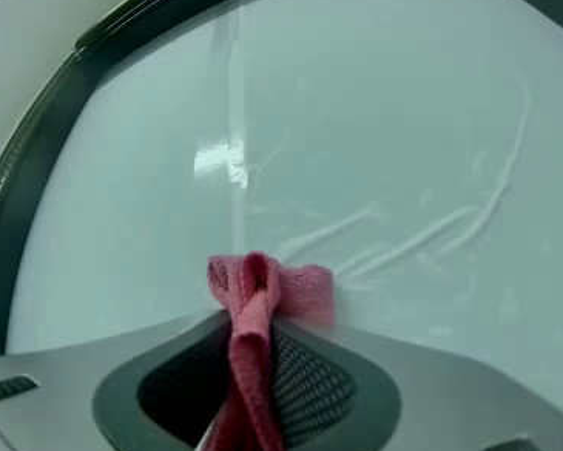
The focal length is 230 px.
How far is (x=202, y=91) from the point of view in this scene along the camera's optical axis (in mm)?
231

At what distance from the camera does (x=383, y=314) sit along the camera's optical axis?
116 mm

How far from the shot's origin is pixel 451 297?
0.108 m

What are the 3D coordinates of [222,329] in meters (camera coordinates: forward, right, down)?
(0.091, -0.023, 0.043)

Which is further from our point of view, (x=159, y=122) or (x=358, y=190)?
(x=159, y=122)

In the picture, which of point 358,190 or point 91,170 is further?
point 91,170

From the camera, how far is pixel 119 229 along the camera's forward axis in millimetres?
193

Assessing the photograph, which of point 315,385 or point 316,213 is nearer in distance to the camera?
point 315,385

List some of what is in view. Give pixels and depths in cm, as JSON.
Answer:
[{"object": "pink cloth", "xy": [255, 362], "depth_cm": 9.5}, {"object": "pane", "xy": [380, 161], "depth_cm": 14.4}]

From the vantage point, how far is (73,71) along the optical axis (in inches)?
13.72

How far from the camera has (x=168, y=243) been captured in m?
0.170

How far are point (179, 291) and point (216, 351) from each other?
3.15 inches

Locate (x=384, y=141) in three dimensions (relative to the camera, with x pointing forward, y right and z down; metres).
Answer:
(0.147, 0.071, -0.055)

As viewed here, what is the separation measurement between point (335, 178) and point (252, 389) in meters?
0.126

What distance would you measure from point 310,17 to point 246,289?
0.317m

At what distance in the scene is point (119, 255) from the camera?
182mm

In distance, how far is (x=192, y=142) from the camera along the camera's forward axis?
0.668 ft

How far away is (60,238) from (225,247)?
0.821ft
